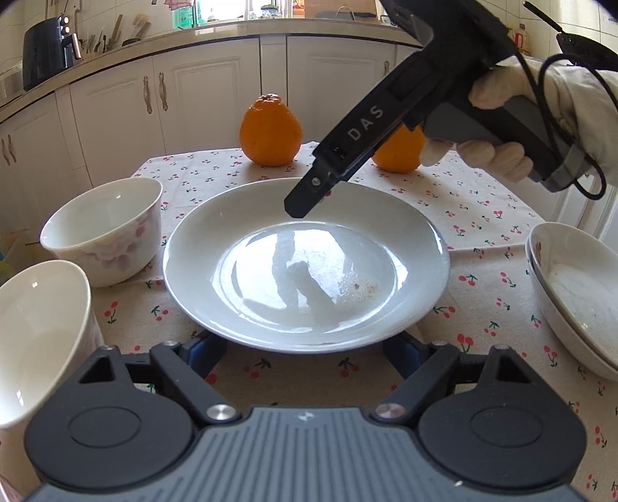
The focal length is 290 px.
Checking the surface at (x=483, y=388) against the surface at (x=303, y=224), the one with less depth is the surface at (x=483, y=388).
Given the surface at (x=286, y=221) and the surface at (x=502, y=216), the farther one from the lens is the surface at (x=502, y=216).
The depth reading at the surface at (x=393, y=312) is 6 inches.
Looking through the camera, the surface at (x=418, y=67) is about 4 inches away.
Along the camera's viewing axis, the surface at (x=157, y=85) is 30 inches out.
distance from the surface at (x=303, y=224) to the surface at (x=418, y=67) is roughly 6 inches
